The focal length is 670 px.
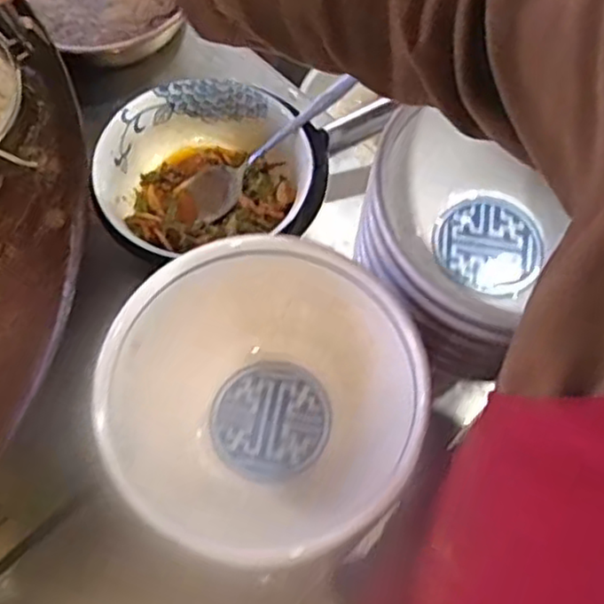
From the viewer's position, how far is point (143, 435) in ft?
1.44

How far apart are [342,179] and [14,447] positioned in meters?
0.41

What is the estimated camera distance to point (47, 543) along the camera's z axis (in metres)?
0.52

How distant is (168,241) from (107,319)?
9.3 cm

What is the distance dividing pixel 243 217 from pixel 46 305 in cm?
19.1

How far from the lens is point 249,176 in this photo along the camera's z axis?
67.6 cm

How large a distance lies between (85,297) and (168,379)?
0.17m

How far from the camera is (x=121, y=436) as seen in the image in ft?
1.42

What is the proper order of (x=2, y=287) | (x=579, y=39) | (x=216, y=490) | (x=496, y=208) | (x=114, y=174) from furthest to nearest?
1. (x=114, y=174)
2. (x=2, y=287)
3. (x=496, y=208)
4. (x=216, y=490)
5. (x=579, y=39)

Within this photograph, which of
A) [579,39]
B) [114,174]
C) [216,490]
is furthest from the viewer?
[114,174]

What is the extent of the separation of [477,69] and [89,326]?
386 millimetres

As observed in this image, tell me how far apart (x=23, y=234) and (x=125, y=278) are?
4.01 inches

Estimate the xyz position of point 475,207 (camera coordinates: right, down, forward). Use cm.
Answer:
(13.5, -7.3, 52.6)

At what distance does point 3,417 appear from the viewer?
54.6 centimetres

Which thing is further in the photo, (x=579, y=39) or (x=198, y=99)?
(x=198, y=99)

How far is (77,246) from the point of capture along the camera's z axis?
593 millimetres

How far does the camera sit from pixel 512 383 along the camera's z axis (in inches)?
12.30

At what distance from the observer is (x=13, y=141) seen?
0.64 m

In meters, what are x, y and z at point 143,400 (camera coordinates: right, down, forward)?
(-0.106, 0.066, 0.448)

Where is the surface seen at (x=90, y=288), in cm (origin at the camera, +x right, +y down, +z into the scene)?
(-18.4, -1.1, 58.8)

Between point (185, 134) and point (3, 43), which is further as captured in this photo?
point (185, 134)

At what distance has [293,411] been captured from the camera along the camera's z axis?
47.2 centimetres
